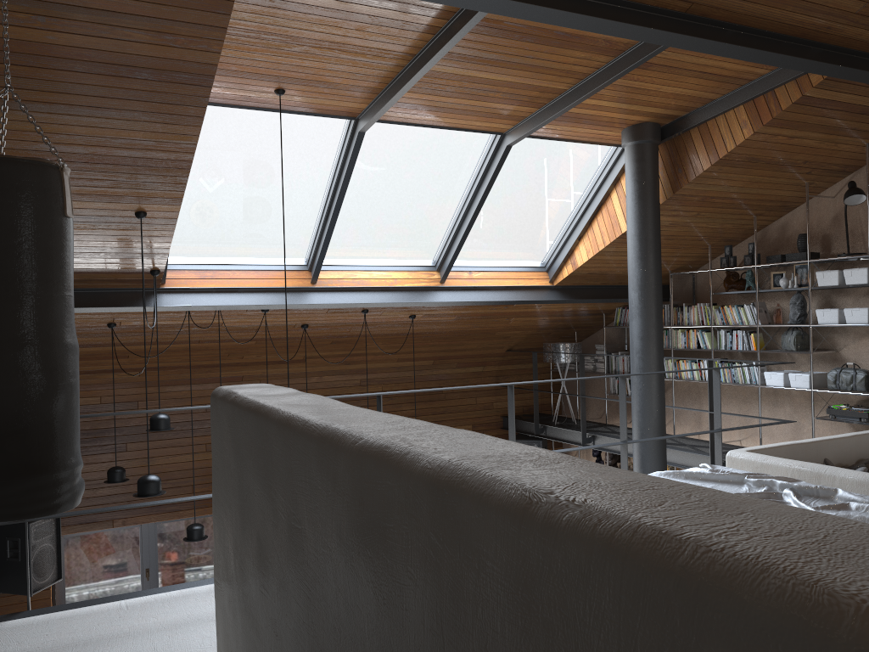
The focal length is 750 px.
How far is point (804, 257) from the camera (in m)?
6.92
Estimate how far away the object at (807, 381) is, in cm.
691.8
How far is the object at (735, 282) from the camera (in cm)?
761.0
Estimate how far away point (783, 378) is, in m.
7.09
